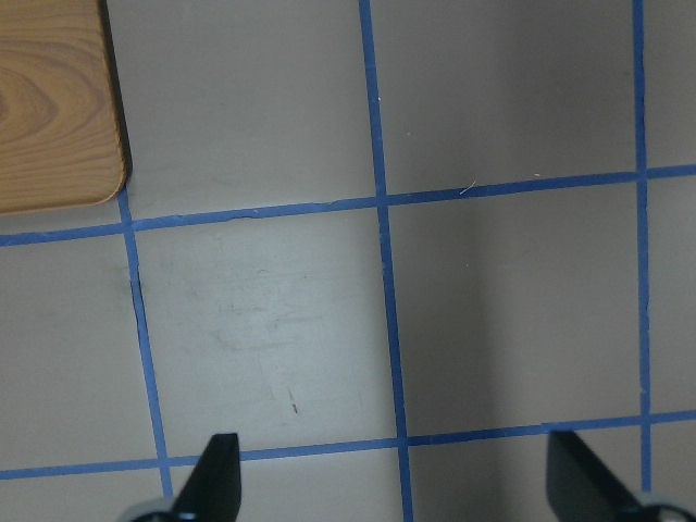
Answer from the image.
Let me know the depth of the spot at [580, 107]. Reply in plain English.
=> In this image, the depth of the spot at [580, 107] is roughly 18.0 in.
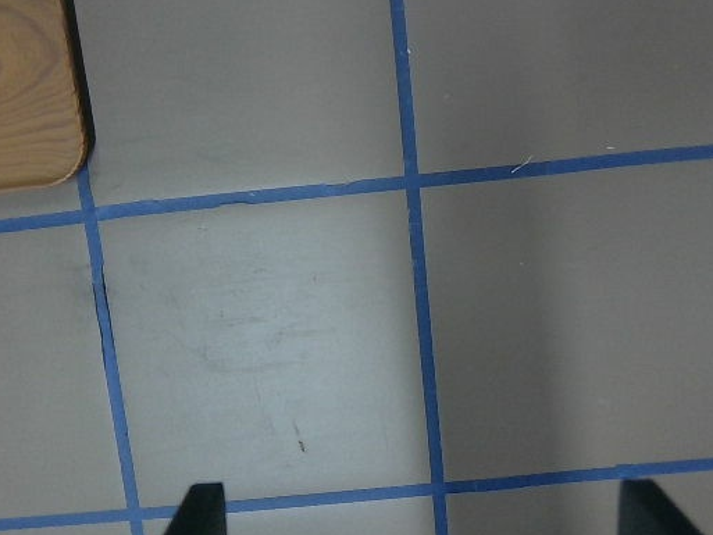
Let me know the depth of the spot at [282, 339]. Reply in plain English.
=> In this image, the depth of the spot at [282, 339] is roughly 19.3 in.
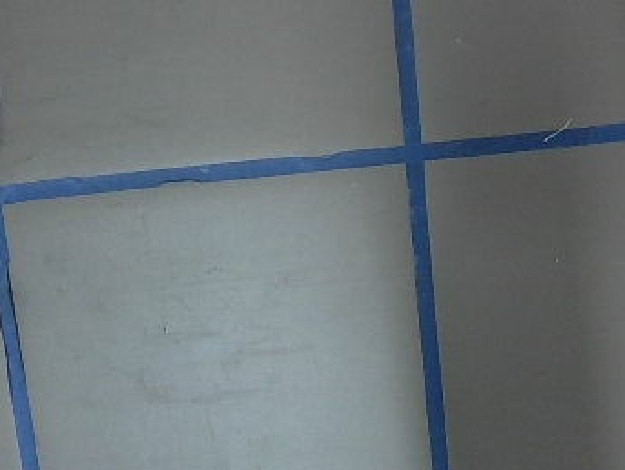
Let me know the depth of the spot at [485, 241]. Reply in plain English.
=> In this image, the depth of the spot at [485, 241] is roughly 18.6 in.
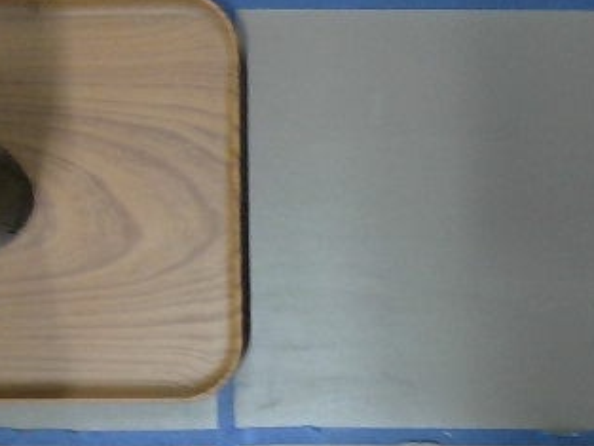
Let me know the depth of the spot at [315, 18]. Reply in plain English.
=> In this image, the depth of the spot at [315, 18] is roughly 19.1 in.
